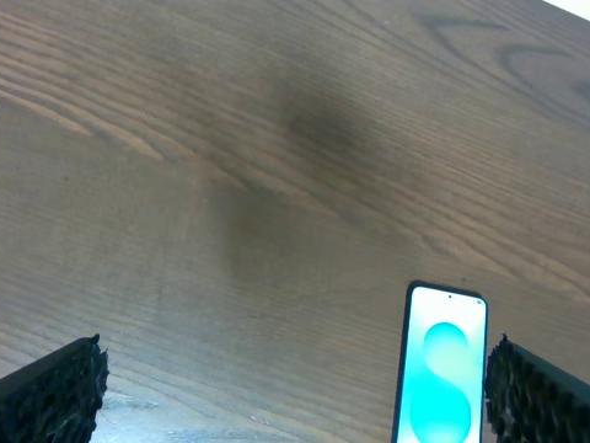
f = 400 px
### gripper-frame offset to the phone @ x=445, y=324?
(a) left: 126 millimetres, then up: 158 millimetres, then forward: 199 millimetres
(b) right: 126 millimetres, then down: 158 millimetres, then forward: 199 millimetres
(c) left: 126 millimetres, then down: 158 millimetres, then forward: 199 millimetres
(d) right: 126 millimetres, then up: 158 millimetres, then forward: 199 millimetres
(b) right: 126 millimetres, then down: 158 millimetres, then forward: 199 millimetres

